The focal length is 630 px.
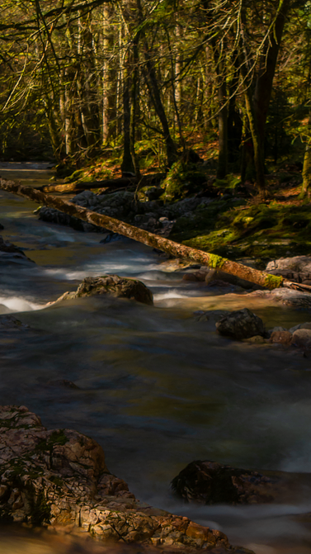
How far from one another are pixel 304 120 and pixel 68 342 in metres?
16.3

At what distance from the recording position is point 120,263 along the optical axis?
15614 millimetres

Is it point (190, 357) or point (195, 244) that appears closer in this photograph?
point (190, 357)

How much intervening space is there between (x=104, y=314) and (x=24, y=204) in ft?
53.3

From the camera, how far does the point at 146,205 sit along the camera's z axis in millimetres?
20380

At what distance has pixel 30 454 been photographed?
383 cm

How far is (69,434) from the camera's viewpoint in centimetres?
405

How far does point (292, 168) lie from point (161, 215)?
4.52 meters

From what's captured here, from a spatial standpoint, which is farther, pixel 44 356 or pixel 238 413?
pixel 44 356

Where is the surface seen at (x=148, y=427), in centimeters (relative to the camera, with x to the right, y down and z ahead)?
(-6, 139, 571)

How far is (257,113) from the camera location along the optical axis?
49.8 feet

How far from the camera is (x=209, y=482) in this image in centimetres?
432

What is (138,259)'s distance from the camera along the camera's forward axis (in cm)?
1613

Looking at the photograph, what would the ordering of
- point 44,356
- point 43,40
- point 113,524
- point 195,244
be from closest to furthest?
point 113,524
point 43,40
point 44,356
point 195,244

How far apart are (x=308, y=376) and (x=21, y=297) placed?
5.69 metres

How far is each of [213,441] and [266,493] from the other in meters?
1.36

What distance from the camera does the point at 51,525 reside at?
3.48 meters

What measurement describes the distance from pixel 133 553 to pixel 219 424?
112 inches

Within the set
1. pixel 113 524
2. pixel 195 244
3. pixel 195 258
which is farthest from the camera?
pixel 195 244

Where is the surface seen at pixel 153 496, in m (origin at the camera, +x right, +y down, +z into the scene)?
(-0.01, 1.59, 4.41)

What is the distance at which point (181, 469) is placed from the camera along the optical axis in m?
4.82

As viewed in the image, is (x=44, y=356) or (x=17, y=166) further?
(x=17, y=166)

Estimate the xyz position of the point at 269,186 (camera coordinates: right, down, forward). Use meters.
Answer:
(3.15, -2.48, 17.93)
